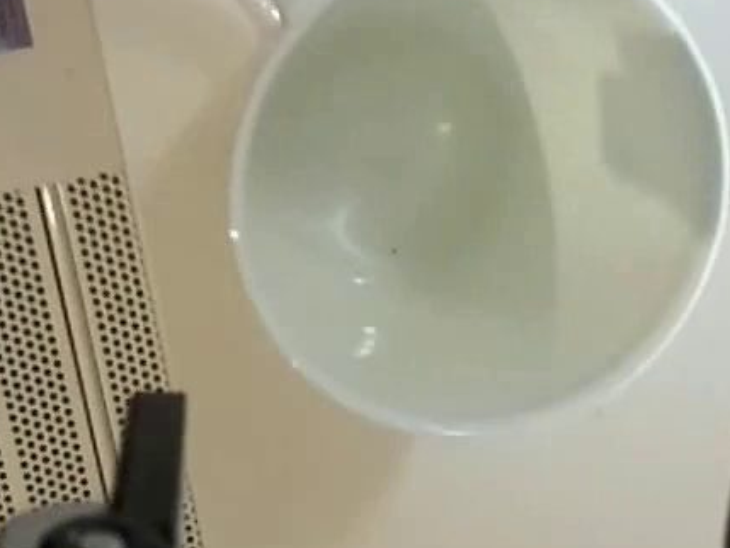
**Question:** In this picture, how far from the camera is the white mug at pixel x=482, y=211 in centimetres?
**Answer:** 32.0

**Question:** closer one? point x=119, y=252 / point x=564, y=145
**Answer:** point x=564, y=145

**Question:** the depth at point x=176, y=213 in centimetres?
**Answer:** 32.1

